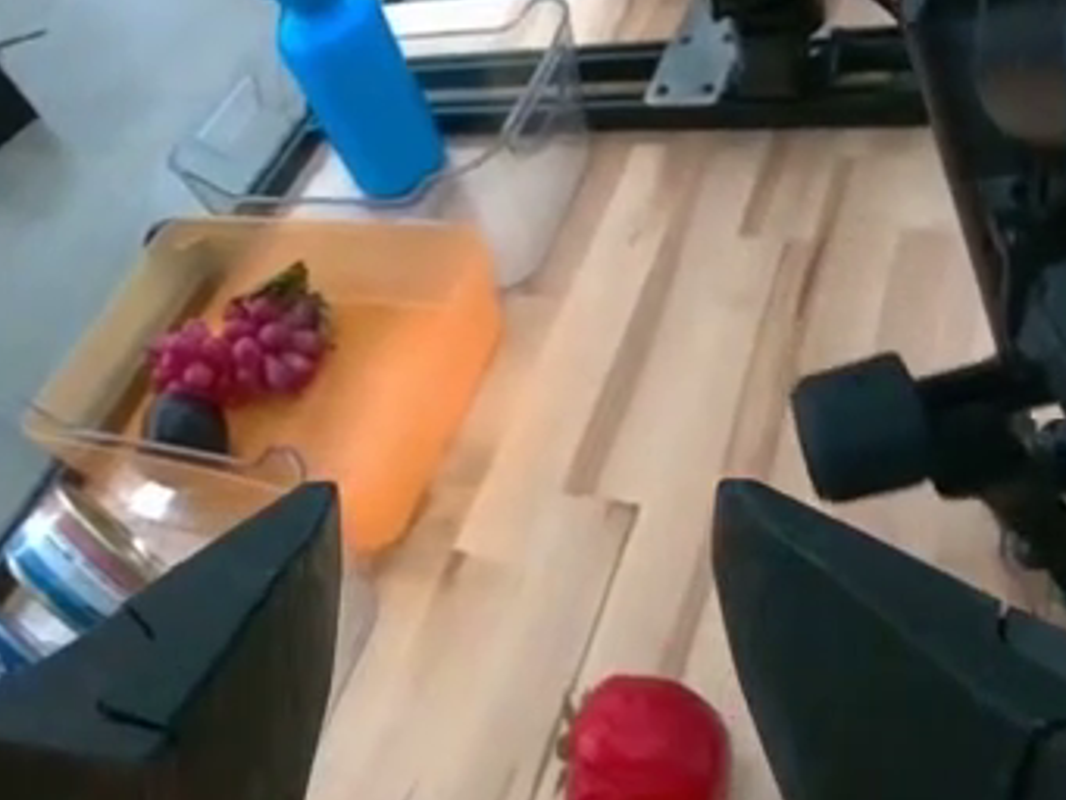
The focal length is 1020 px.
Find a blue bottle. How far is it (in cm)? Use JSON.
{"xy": [339, 39], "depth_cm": 64.2}
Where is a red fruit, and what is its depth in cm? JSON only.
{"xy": [651, 739], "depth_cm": 36.7}
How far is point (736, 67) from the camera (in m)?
0.638
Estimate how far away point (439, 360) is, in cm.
54.3
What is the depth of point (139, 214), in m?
2.545
